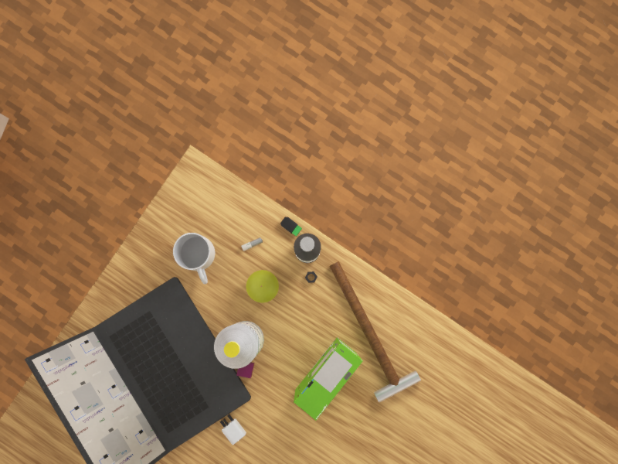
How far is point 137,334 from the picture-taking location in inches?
67.66

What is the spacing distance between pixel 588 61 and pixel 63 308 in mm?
1959

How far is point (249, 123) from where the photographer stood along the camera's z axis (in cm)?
249.7

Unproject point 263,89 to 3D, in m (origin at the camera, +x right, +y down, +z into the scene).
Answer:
(-0.157, -0.486, 2.507)

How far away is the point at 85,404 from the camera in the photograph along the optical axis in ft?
5.21

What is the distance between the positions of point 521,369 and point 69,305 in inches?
58.45

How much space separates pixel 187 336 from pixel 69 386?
0.925 feet

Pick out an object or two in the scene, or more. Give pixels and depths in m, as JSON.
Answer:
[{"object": "bottle", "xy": [307, 247], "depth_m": 1.517}]

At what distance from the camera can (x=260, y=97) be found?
98.61 inches

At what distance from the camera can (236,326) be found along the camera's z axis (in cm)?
149.6

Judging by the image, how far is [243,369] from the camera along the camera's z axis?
1692 millimetres

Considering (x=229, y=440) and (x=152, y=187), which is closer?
(x=229, y=440)

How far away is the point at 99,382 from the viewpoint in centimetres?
164.7

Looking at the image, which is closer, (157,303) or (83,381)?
(83,381)

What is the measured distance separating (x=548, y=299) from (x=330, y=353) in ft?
3.81

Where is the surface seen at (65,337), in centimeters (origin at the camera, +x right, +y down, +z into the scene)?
(-57.3, 24.8, 173.1)

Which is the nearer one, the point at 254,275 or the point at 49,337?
the point at 254,275

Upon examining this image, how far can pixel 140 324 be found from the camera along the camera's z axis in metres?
1.72
